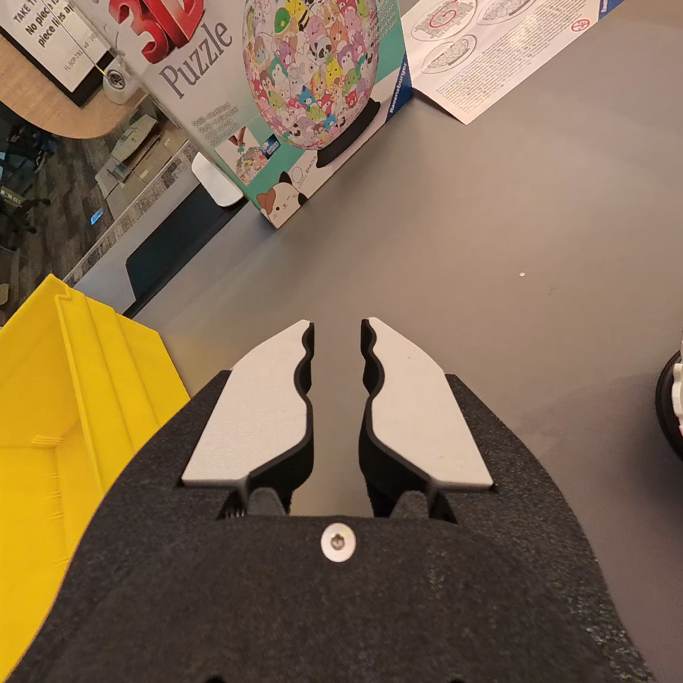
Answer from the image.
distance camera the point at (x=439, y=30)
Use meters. Approximately 0.296 m.
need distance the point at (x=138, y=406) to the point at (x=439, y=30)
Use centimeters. Approximately 45.2 cm.
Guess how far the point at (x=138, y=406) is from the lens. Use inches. Approximately 8.1 in.
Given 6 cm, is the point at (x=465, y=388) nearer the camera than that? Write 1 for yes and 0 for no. 0
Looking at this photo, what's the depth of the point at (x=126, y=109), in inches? Approximately 9.7 in.
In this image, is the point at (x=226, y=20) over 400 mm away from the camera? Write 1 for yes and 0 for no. 0
